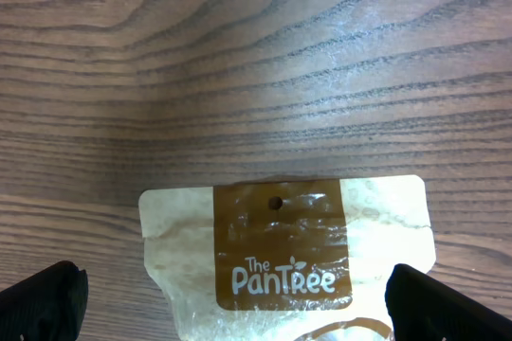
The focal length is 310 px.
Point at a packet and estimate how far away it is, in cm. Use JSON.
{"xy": [274, 255], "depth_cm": 16.1}
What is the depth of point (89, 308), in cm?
20.7
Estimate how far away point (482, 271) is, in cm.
17.5
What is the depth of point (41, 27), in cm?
15.8
